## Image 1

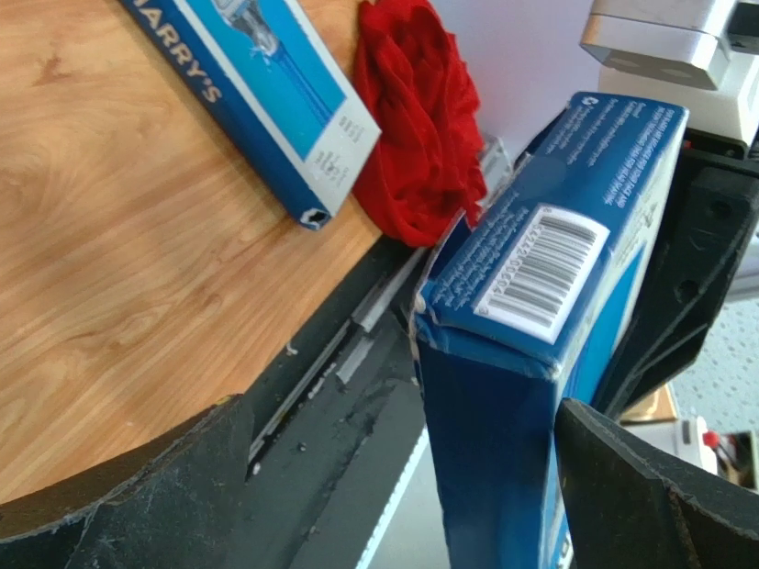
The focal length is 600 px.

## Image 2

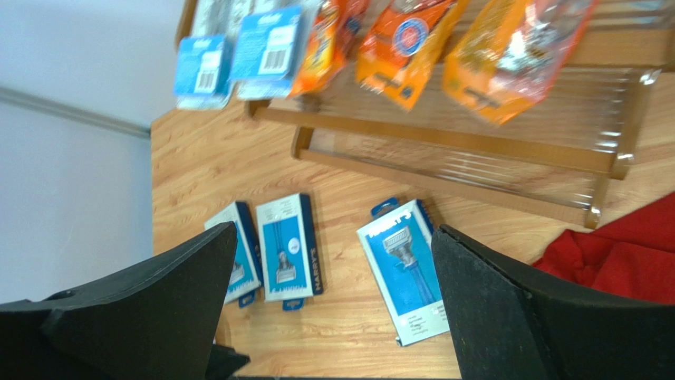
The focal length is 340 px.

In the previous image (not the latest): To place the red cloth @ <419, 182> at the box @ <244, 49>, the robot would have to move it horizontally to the left in the image.
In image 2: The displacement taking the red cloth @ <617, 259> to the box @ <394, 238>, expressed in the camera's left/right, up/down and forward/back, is 8.8 inches to the left, 0.1 inches up and 6.1 inches forward.
